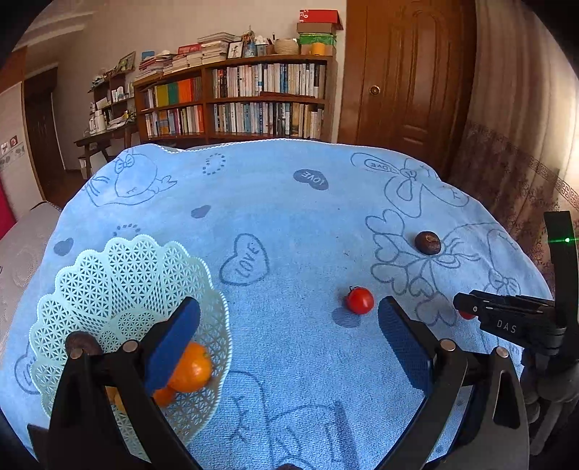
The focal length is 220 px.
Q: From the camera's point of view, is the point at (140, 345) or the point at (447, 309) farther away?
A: point at (447, 309)
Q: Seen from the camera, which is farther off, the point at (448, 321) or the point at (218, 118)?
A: point at (218, 118)
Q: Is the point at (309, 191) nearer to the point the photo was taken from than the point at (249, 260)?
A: no
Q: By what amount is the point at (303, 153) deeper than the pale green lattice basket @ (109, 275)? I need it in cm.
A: 29.7
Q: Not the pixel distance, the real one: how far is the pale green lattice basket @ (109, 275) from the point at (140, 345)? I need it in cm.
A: 18.6
